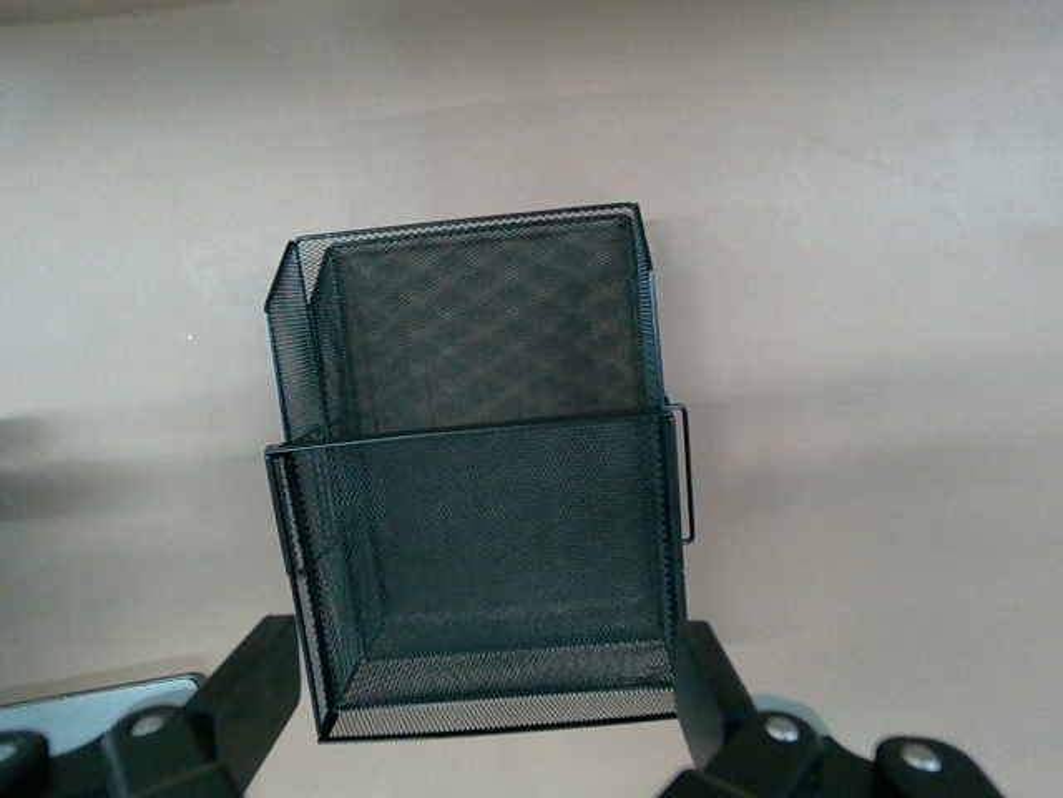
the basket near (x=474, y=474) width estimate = 25.3 cm
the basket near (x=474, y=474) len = 36.8 cm
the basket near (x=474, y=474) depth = 54.2 cm
